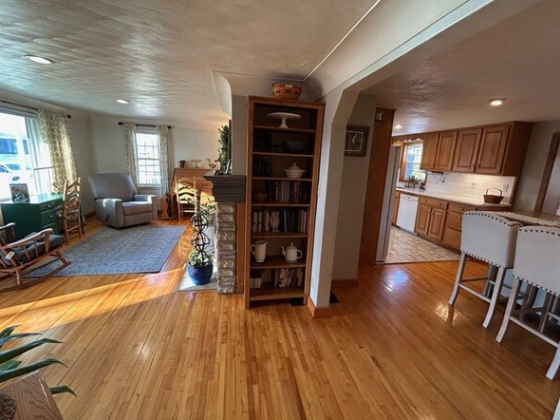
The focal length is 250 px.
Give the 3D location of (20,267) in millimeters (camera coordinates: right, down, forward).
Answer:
(-2823, 627, 2780)

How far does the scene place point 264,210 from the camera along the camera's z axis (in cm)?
260

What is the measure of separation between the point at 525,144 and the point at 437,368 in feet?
13.1

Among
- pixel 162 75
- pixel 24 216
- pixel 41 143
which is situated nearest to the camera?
pixel 162 75

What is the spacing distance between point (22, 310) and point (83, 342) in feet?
3.10

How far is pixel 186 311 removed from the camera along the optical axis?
8.08 ft

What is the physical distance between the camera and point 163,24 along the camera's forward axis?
4.89 feet

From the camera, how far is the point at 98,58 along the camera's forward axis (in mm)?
2124

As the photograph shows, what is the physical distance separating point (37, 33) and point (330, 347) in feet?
10.1

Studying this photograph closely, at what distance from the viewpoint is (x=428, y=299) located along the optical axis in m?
2.81

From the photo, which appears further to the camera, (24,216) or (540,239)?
(24,216)

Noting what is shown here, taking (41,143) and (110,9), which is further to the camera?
(41,143)

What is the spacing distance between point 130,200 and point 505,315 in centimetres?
626

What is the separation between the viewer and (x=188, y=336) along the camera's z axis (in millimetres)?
2117

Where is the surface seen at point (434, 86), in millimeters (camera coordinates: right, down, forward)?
(1451, -1152, 2330)

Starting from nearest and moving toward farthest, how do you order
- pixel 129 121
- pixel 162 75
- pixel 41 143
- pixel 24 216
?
1. pixel 162 75
2. pixel 24 216
3. pixel 41 143
4. pixel 129 121

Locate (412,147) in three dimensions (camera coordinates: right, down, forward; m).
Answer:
(3.29, -1.54, 6.15)

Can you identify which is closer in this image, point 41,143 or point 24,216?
point 24,216

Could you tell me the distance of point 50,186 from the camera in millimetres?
4517

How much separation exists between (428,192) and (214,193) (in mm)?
4919

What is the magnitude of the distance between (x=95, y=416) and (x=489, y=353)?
2860mm

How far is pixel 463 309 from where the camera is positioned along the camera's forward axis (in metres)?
2.65

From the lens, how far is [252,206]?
2.51 meters
